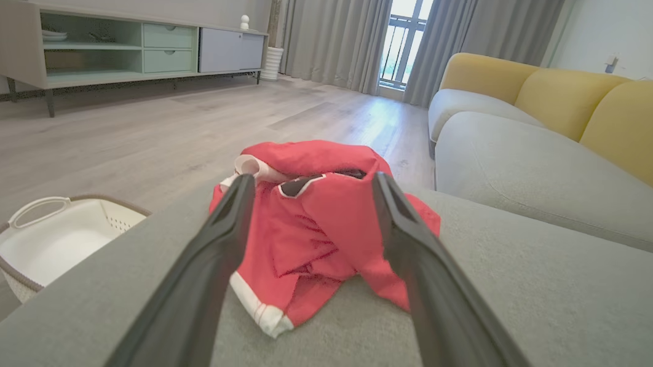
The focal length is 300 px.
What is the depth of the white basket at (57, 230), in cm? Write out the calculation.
True size ≈ 24.8 cm
Endpoints: (1, 270), (106, 196)
Size in the image = √((106 - 1)² + (270 - 196)²) = 128 px
Distance = focal length × true size / size in the image = 300 × 24.8 / 128 = 58.1 cm
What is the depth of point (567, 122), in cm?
152.5
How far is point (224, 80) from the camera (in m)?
2.932
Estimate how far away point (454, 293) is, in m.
0.064
